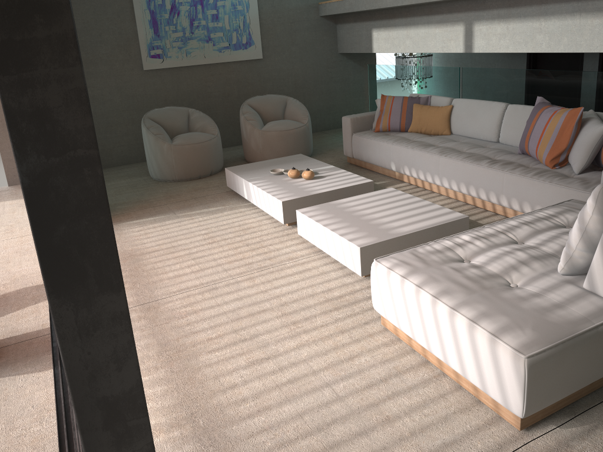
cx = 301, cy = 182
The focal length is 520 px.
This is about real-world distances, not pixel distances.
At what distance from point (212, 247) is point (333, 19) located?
5.15m

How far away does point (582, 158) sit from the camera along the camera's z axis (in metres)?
3.84

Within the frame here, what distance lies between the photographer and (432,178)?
15.9 ft

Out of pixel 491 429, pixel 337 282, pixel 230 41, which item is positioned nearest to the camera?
pixel 491 429

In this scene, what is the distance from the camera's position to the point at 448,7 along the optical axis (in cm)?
592

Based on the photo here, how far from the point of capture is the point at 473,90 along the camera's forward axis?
6.50 m

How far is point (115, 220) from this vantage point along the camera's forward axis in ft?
16.0

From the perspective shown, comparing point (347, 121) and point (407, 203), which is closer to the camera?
point (407, 203)

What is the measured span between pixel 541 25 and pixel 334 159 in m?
2.72

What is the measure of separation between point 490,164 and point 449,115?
4.58 feet

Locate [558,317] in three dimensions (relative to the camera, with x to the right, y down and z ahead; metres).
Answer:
(1.03, 0.54, 2.08)

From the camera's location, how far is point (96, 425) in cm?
95

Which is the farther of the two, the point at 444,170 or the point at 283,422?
the point at 444,170

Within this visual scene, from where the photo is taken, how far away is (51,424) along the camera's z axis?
230cm

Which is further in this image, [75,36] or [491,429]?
[491,429]

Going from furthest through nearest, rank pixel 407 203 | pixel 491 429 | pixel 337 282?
pixel 407 203 > pixel 337 282 > pixel 491 429

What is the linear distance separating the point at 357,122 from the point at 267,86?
7.40ft

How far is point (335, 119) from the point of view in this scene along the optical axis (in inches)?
333

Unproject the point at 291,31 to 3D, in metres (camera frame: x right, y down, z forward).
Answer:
(-0.15, -2.26, 7.79)

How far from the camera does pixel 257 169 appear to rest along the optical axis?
530 centimetres

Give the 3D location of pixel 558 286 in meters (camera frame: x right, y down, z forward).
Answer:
(1.14, 0.46, 2.31)

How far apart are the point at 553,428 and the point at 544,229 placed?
1.19m

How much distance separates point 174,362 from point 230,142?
5.32 metres
